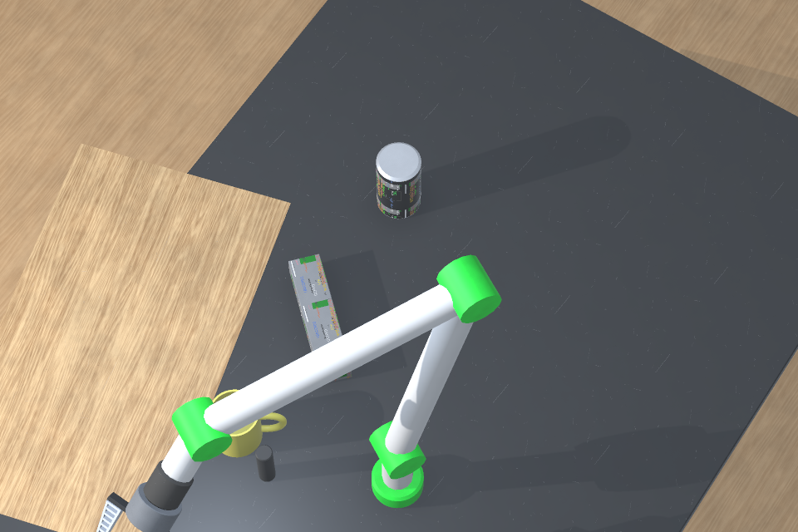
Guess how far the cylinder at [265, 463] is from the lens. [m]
The distance from the camera to the cylinder at [265, 463] comes out to 2.88 meters.
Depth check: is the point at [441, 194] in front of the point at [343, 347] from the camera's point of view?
No
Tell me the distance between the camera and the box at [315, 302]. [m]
The distance from the camera to the box at [315, 302] comes out to 3.03 meters.
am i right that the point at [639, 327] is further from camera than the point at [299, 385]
Yes
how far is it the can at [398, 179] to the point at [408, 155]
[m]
The segment joining the can at [398, 179] and the point at [408, 155] has a length of 0.04 meters.
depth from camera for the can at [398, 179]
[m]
Relative to the camera, the can at [398, 179] sits at a depth of 3.03 meters.
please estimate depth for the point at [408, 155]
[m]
Looking through the camera, the point at [408, 155] is about 3.04 meters away.
